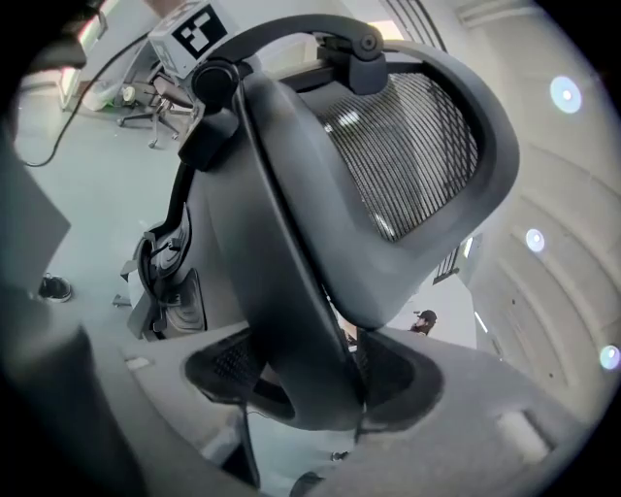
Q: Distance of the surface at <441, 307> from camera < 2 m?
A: no
